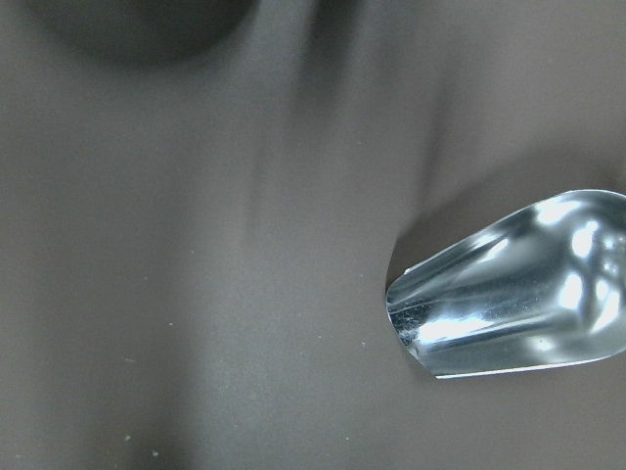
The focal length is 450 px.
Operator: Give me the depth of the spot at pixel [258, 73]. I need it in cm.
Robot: It's 24.2 cm away.
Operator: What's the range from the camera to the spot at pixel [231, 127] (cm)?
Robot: Looks like 24.5 cm.
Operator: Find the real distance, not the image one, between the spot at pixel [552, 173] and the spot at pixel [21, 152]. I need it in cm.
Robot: It comes to 29.6 cm.
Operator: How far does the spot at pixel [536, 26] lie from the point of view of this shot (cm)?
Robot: Roughly 25.0 cm from the viewpoint.
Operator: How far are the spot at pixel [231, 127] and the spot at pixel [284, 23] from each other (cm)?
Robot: Around 6.1 cm.
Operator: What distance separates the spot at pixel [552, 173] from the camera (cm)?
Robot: About 26.5 cm.
